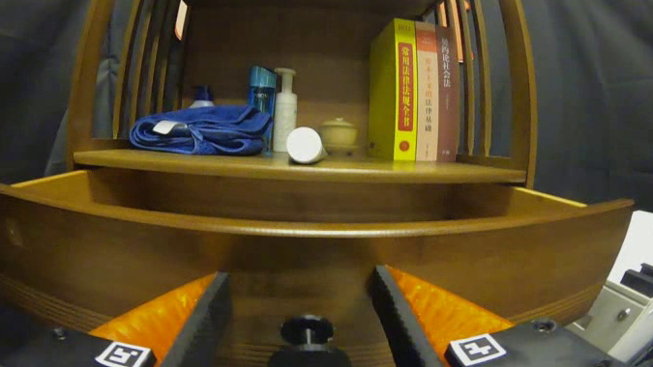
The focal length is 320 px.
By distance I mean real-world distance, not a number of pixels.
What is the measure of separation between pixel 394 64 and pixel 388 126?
13.5 centimetres

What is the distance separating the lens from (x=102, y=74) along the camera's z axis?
865 millimetres

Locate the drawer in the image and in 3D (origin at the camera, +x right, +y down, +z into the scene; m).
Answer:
(137, 253), at (-0.106, 0.049, 0.154)

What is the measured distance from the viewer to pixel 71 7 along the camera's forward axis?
25.00 inches

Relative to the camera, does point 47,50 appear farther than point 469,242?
Yes

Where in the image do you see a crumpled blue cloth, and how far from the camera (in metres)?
(200, 130), 0.411 metres

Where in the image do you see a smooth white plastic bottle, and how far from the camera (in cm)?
(284, 107), 65.7 cm

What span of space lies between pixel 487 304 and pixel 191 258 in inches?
7.61

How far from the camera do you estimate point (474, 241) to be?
0.562 ft

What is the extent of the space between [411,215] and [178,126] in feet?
1.309

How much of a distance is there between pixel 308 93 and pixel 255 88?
13.8 cm

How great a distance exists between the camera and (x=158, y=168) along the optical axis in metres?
0.316

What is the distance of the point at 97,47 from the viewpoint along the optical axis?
302 mm

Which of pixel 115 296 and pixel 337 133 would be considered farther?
pixel 337 133

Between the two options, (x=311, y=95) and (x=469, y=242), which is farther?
(x=311, y=95)

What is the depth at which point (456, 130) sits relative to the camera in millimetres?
564

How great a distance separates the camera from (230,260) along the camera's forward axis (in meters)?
0.159

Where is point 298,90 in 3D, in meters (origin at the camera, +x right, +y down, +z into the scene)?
(-0.063, -0.248, 0.704)

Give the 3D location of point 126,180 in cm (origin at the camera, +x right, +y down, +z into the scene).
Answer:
(-28.9, 0.2, 39.6)

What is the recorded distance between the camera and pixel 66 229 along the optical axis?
14.7 centimetres
